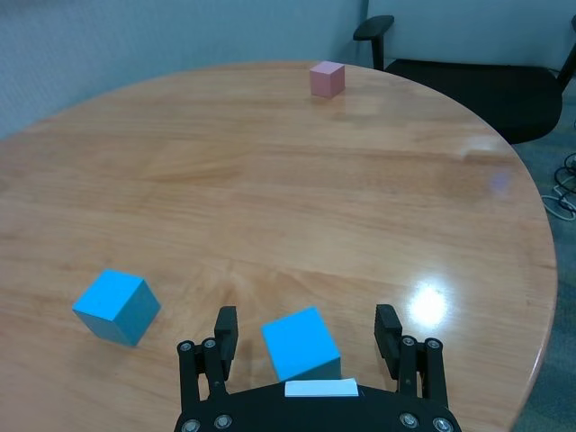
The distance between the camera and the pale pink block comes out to 40.6 cm.
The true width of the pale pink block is 4.2 cm.
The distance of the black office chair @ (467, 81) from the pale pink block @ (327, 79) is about 92.8 cm.
